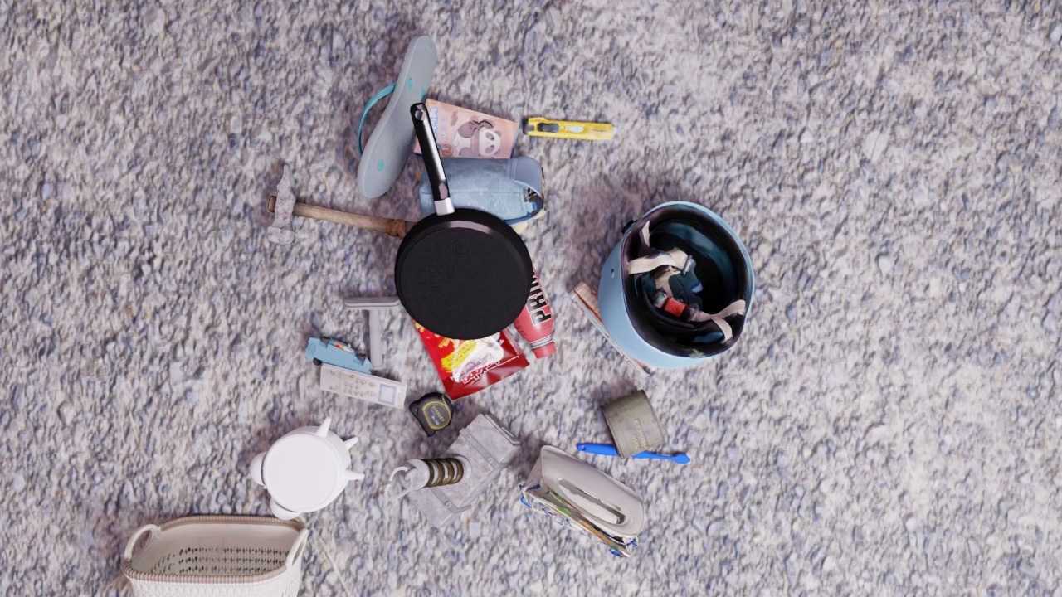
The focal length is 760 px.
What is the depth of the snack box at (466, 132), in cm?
119.5
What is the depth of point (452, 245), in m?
1.054
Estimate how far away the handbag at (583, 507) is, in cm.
112.9
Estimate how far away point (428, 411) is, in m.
1.185
